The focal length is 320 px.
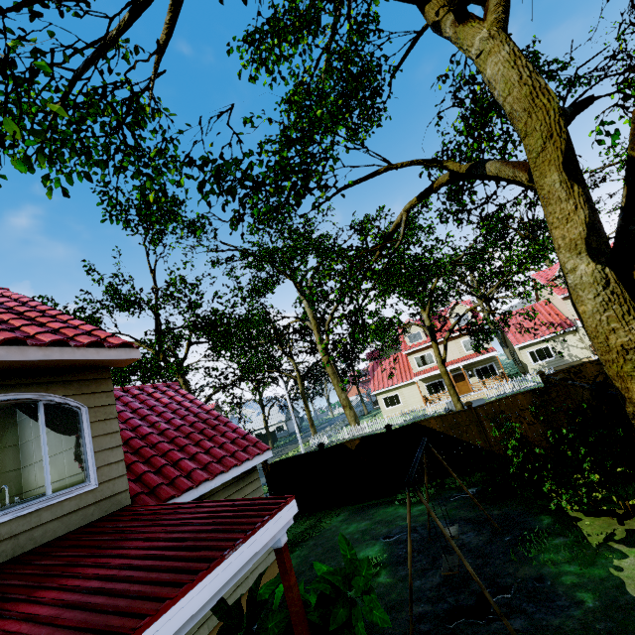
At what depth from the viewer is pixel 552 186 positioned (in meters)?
2.73

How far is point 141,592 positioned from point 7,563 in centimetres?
280

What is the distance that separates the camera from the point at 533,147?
282 centimetres

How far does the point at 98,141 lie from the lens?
147 inches

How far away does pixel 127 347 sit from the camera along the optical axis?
6.07 metres

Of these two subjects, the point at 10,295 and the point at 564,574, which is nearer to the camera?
the point at 564,574

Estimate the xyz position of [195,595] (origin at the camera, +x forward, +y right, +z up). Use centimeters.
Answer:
(262, -100, -230)

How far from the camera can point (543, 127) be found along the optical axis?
2738 mm

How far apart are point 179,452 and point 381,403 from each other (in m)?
30.1

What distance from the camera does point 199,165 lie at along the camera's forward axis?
186 inches

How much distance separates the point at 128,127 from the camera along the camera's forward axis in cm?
862

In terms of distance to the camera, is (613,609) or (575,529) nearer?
(613,609)

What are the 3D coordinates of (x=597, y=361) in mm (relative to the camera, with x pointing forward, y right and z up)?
(12500, 11035, -1738)

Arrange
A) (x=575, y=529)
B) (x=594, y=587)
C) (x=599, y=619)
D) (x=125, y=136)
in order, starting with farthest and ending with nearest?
(x=125, y=136) → (x=575, y=529) → (x=594, y=587) → (x=599, y=619)

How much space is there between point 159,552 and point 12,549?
2.31 metres

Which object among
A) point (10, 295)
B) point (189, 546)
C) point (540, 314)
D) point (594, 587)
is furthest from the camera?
point (540, 314)

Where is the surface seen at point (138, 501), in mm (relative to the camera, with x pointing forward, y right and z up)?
(6281, -3543, -3641)

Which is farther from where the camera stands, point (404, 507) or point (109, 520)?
point (404, 507)

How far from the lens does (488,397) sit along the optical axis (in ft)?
92.6

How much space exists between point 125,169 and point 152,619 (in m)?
4.95

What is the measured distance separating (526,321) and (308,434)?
120 feet

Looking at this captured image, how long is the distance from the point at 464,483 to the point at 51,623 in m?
11.1

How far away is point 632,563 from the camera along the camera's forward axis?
17.8ft
